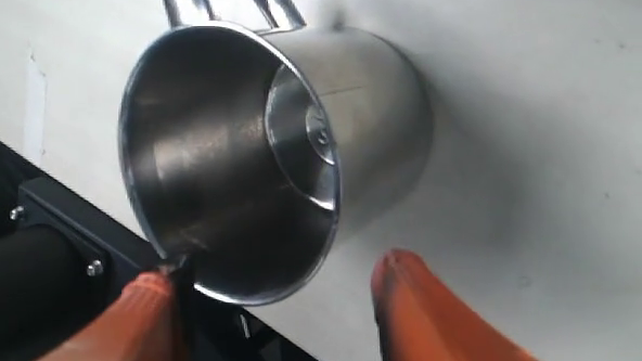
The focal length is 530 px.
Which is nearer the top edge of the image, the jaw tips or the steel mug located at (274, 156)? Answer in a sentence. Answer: The steel mug located at (274, 156) is closer to the top edge than the jaw tips.
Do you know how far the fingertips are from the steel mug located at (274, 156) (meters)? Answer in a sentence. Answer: The Euclidean distance from the gripper fingertips to the steel mug located at (274, 156) is 0.128 m.
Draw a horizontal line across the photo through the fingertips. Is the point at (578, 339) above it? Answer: No.
